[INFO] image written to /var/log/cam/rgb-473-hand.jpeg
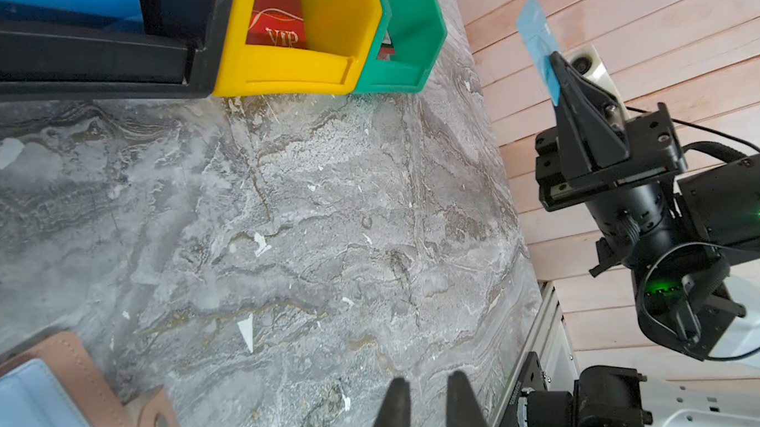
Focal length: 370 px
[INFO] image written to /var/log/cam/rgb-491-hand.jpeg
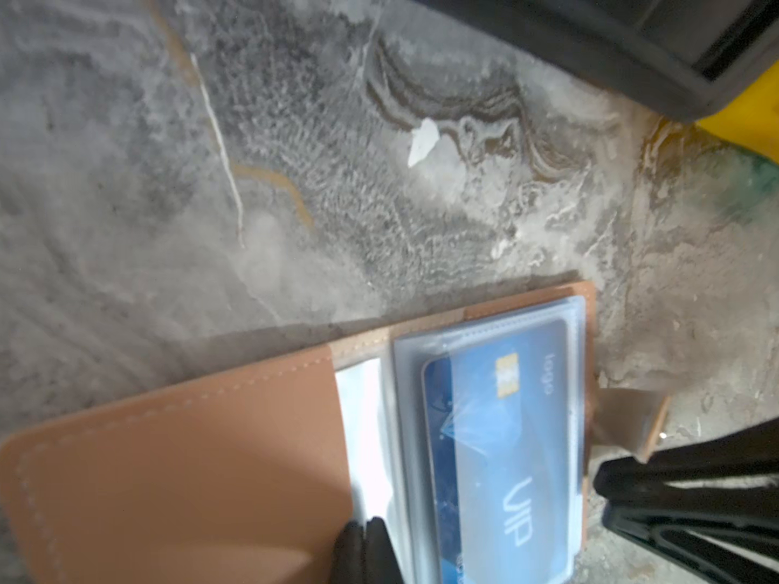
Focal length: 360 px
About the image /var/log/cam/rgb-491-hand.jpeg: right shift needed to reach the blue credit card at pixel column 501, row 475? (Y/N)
Y
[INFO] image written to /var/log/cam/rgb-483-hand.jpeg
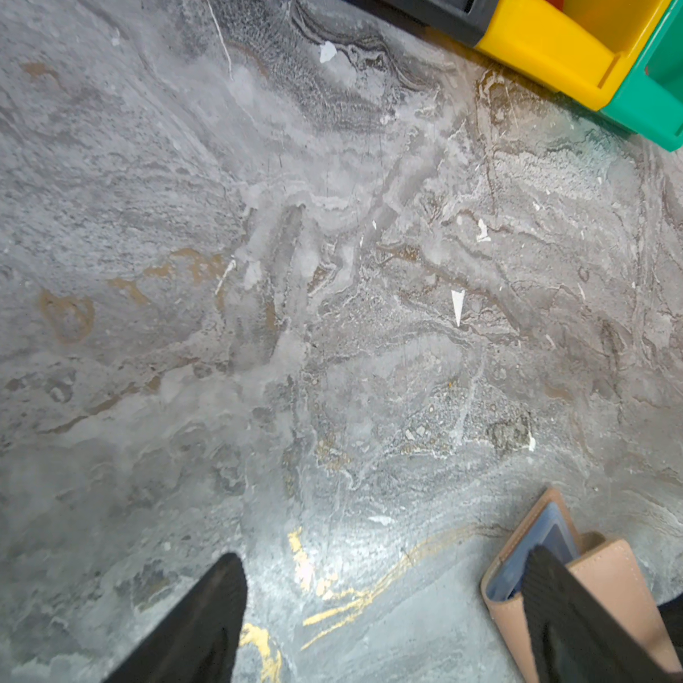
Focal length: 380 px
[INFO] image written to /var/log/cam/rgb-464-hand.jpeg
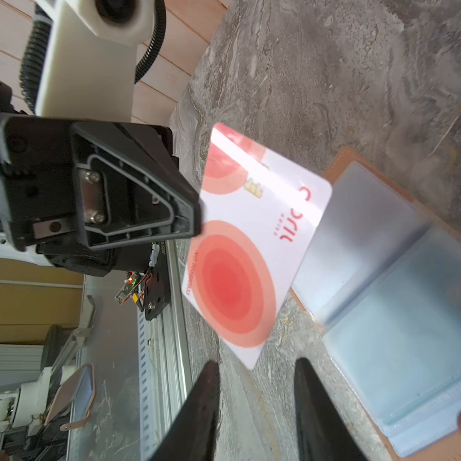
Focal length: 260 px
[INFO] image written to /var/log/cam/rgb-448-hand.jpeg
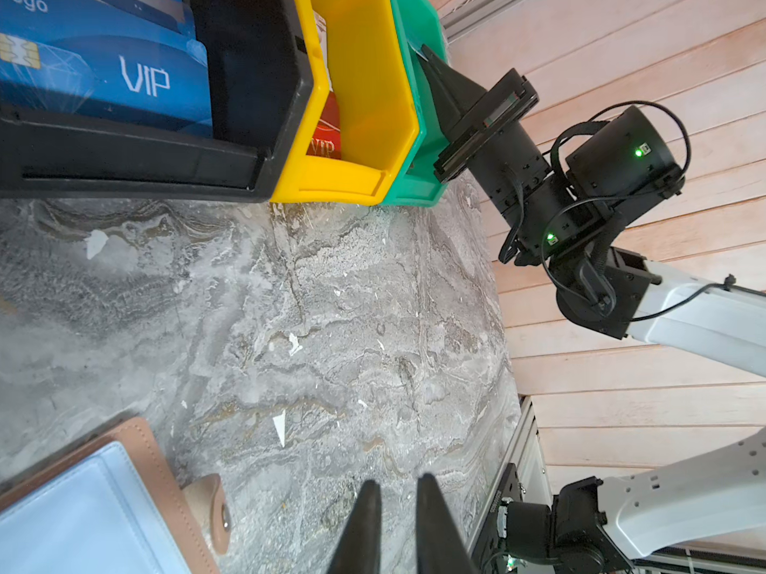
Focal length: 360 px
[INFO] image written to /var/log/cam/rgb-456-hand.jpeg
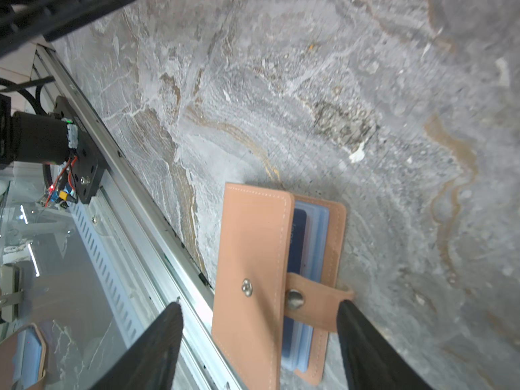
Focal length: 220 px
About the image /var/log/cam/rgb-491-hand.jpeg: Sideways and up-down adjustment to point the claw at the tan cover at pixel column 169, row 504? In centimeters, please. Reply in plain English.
In the wrist camera view, aligning the jaws with the tan cover at pixel column 169, row 504 takes a move of 3.6 centimetres to the left and 2.9 centimetres up.
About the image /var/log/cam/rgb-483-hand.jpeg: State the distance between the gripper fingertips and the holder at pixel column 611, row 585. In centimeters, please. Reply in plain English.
The holder at pixel column 611, row 585 sits 15.1 centimetres from the gripper's fingertips.
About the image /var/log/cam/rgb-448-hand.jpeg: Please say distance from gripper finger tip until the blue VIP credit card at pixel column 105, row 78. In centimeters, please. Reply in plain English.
Measured from the fingertips, the blue VIP credit card at pixel column 105, row 78 is 19.3 centimetres away.
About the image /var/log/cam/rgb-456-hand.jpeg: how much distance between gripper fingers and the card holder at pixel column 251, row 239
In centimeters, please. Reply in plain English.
Measured at the fingertips, my distance to the card holder at pixel column 251, row 239 is 3.6 centimetres.
